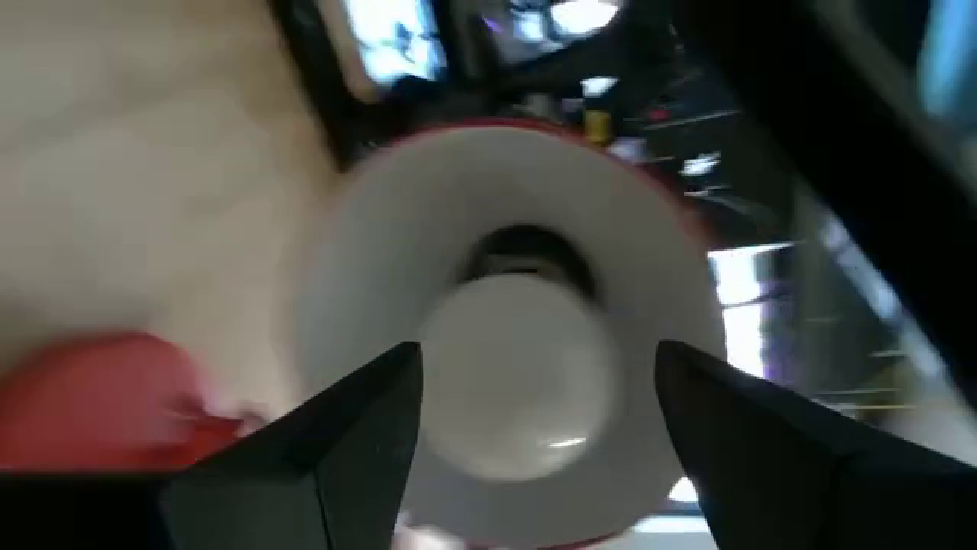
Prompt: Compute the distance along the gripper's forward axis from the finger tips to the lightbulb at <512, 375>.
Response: 35 millimeters

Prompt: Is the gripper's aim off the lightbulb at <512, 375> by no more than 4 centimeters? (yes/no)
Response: yes

